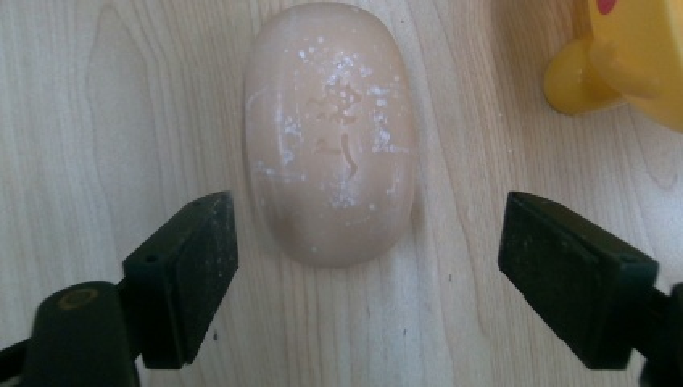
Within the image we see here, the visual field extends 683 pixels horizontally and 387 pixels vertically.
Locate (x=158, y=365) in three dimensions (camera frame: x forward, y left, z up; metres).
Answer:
(0.068, 0.036, -0.034)

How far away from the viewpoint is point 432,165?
0.142 metres

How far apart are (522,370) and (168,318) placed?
146mm

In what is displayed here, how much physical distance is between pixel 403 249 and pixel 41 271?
136mm

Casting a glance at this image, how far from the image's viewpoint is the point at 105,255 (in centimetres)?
13.0

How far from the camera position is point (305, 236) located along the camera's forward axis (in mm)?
117

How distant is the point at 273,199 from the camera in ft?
0.375

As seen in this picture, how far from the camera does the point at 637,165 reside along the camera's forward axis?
15.1 cm

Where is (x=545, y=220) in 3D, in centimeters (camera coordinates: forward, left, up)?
(8.0, -4.7, -0.6)

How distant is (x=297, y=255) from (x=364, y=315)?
41 mm

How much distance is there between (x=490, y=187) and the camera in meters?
0.145

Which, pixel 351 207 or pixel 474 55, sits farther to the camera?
pixel 474 55

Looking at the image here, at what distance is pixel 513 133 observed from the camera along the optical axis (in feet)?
0.476

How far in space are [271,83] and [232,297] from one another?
0.266ft

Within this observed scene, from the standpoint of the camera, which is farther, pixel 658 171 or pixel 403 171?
pixel 658 171

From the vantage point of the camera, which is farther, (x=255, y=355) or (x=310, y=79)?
(x=255, y=355)

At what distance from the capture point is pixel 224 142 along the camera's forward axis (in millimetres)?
134
